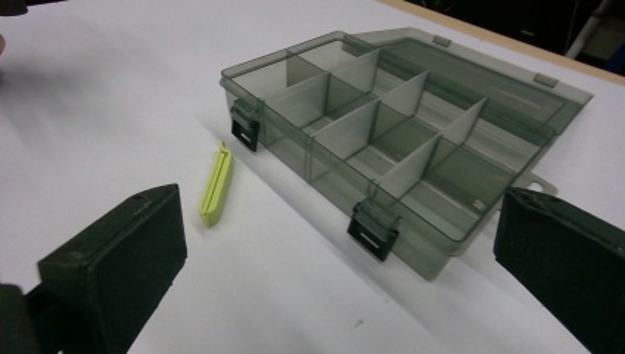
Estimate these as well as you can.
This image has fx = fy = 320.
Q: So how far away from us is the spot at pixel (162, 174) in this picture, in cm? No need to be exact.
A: Roughly 22 cm.
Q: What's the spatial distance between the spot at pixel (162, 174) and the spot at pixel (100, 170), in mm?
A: About 43 mm apart.
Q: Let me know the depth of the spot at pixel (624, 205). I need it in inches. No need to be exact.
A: The camera is 9 in from the spot at pixel (624, 205).
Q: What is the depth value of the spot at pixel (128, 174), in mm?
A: 215 mm or so.
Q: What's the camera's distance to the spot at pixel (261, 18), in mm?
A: 418 mm from the camera.
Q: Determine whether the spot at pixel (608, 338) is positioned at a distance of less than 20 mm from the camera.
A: no
